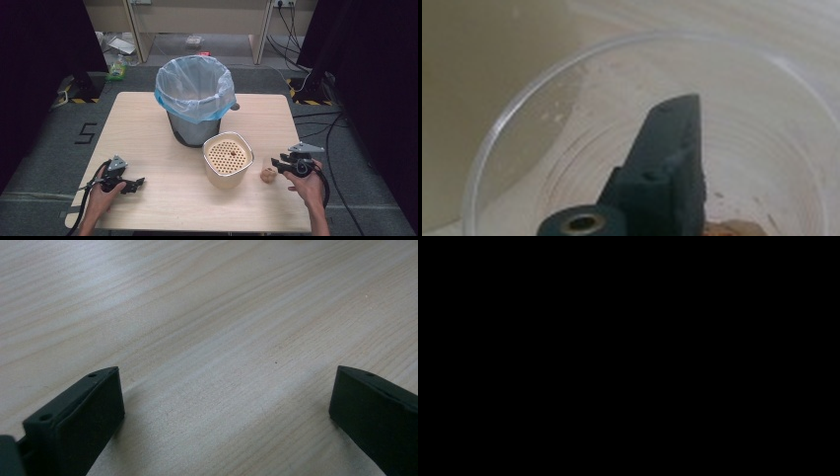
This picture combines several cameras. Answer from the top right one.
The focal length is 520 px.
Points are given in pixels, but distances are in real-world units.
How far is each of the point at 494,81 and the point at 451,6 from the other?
3.3cm

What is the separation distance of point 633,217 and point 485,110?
0.363ft

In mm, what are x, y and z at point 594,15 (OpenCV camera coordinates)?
(-15, -47, 246)

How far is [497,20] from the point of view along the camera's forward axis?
16.2 cm

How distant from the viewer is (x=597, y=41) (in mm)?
238

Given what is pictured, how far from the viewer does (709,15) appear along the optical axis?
231 mm

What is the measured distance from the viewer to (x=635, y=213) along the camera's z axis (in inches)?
2.93

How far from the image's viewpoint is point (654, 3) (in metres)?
0.242

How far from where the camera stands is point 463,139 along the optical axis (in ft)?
0.573

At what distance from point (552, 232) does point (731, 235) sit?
9.3 cm

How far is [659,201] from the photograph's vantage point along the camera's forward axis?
7.3 cm

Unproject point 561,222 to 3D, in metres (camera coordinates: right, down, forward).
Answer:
(-0.009, 0.014, 0.072)

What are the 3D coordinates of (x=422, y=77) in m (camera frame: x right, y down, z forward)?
(-0.053, -0.011, 0.149)

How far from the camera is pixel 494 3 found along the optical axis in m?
0.159

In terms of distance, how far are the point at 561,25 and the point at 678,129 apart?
0.129 meters

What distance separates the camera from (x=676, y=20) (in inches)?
9.21
